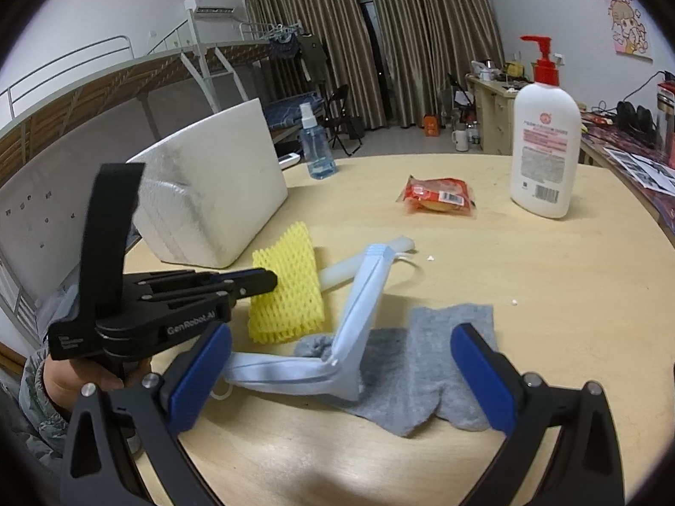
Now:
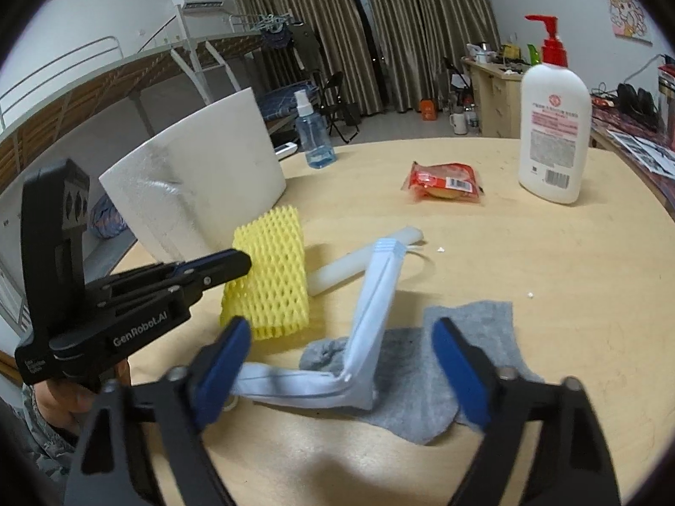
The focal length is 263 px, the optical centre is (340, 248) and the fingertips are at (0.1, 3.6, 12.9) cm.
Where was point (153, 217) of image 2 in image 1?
[160, 217]
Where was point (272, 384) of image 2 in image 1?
[265, 370]
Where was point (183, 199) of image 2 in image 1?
[191, 200]
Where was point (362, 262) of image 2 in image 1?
[356, 268]
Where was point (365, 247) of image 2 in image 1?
[360, 253]
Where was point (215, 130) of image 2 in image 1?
[224, 137]
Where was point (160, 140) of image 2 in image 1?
[172, 142]
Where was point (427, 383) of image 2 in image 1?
[410, 376]
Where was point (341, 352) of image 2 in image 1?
[330, 346]
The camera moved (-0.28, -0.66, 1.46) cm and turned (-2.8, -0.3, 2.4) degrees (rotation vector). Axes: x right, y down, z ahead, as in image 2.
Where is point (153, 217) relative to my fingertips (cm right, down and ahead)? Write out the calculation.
In image 1: (160, 217)
Lens distortion: too large to triangulate
Estimated depth ≈ 23.9 cm
Right of the camera ≈ -21.1 cm
Down from the camera ≈ -3.5 cm
Offset = (right, down, depth) - fingertips = (-21.1, -3.5, 23.9) - (0.1, 3.6, 12.9) = (-21.2, -7.1, 11.0) cm
Between the fingers? no
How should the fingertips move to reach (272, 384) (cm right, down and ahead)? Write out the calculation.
In image 1: (265, 370)
Lens distortion: too large to triangulate
Estimated depth ≈ 11.1 cm
Right of the camera ≈ -3.3 cm
Down from the camera ≈ 6.5 cm
Offset = (right, down, depth) - fingertips = (-3.3, 6.5, 11.1) - (0.1, 3.6, 12.9) = (-3.4, 2.9, -1.8) cm
Between the fingers? no
